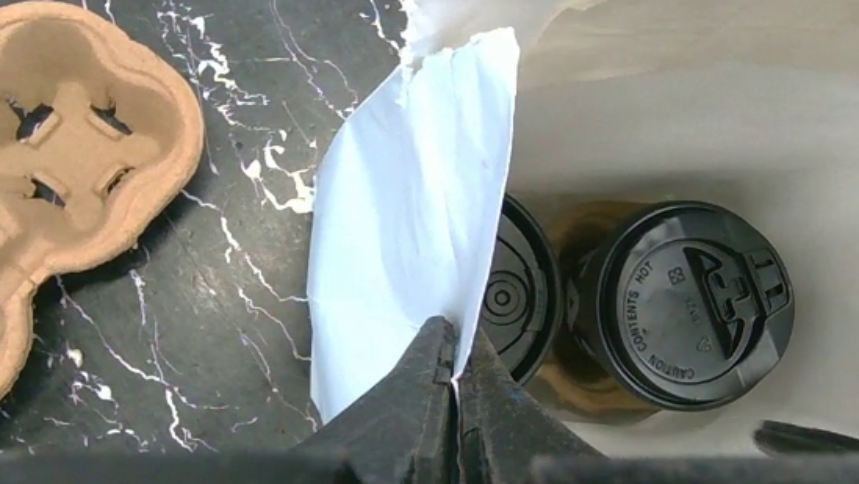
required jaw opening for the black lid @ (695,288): 8.2 cm
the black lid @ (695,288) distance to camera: 28.0 cm
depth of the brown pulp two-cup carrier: 32.0 cm
